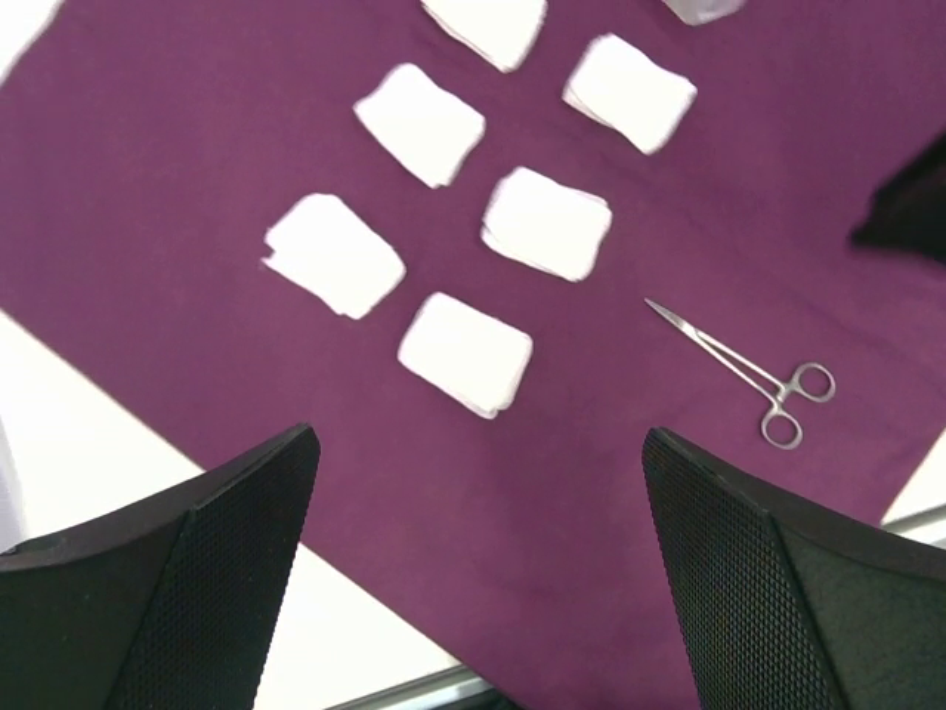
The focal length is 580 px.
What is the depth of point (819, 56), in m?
0.361
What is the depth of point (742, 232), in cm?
35.9
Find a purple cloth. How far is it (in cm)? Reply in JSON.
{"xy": [169, 124], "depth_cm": 36.5}
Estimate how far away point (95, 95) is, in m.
0.366
